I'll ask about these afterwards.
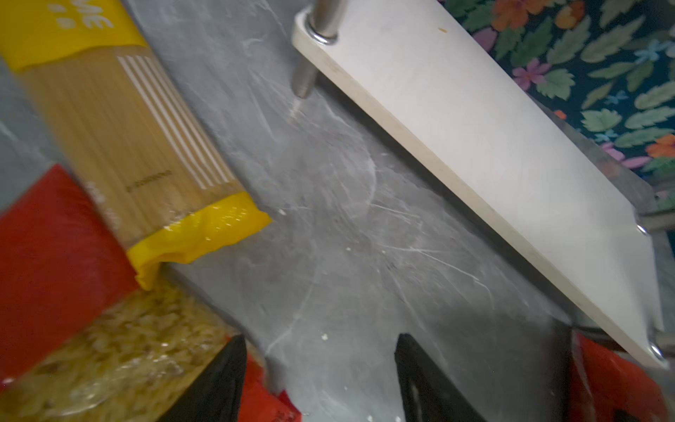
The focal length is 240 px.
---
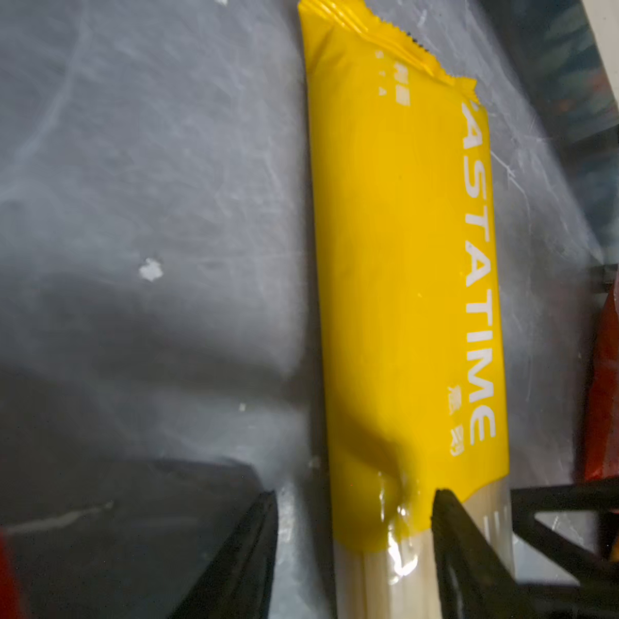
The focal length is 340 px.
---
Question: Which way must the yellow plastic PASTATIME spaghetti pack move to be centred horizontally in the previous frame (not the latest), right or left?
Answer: right

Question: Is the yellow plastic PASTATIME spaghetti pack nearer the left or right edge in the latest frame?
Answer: right

